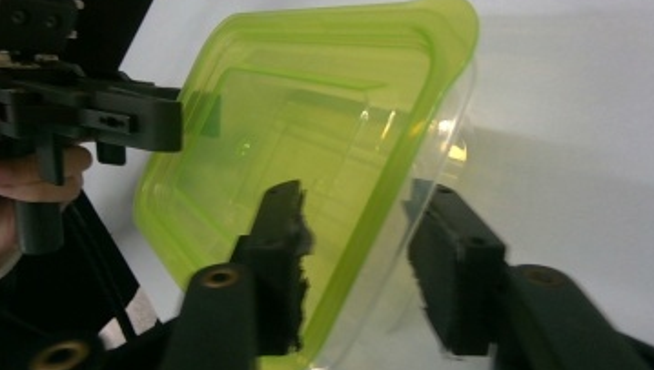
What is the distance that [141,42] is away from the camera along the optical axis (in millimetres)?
433

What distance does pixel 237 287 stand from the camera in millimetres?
66

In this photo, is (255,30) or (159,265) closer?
(255,30)

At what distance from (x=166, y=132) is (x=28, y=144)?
0.290 feet

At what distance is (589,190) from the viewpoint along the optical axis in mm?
114

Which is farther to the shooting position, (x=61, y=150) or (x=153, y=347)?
(x=61, y=150)

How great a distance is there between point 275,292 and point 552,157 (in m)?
0.099

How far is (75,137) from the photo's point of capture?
18.1 cm

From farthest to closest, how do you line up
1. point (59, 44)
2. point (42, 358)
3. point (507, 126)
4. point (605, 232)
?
1. point (59, 44)
2. point (507, 126)
3. point (605, 232)
4. point (42, 358)

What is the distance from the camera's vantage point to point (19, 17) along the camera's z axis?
0.668 ft

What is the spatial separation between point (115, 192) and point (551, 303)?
364 millimetres

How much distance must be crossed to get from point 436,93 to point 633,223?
0.236 ft

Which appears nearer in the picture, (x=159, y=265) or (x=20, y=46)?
(x=20, y=46)

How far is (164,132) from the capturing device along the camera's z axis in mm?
175

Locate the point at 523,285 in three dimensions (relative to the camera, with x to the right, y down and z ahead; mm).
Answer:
(34, 17, 67)

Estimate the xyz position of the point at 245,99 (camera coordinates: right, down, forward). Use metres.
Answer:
(-0.041, -0.043, 0.200)

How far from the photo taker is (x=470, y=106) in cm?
14.8

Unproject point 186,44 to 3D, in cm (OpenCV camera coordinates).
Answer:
(-12.3, -12.3, 34.8)

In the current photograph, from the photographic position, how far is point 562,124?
0.125m

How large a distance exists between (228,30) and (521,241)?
15.6 cm

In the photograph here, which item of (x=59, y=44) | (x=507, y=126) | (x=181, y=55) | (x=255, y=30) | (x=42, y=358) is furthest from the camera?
(x=181, y=55)

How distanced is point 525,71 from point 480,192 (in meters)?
0.045

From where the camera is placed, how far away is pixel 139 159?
337 millimetres
